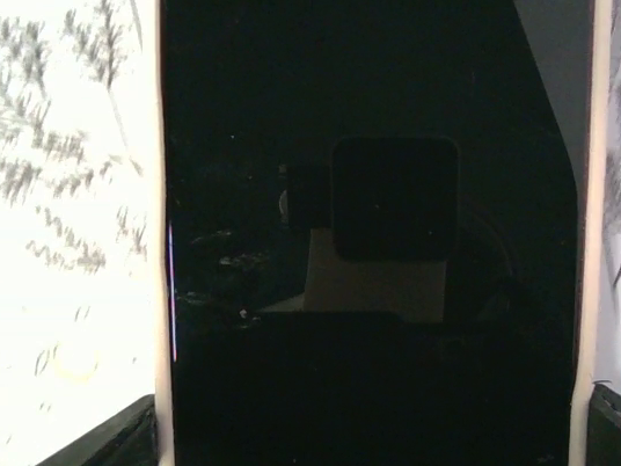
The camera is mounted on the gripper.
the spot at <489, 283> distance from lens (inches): 3.3
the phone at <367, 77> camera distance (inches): 3.4
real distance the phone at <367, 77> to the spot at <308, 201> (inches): 0.9
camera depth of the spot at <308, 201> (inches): 3.4
